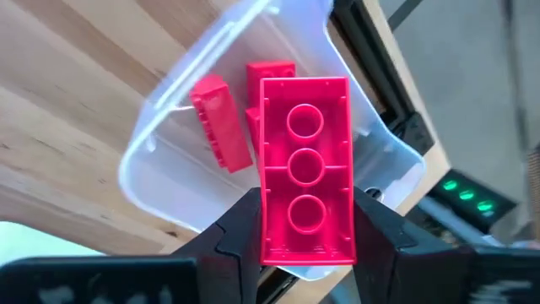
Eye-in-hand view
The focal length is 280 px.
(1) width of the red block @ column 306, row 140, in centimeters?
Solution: 3.1 cm.
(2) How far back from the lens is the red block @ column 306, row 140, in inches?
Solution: 3.8 in.
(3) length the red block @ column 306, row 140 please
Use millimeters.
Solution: 63 mm.
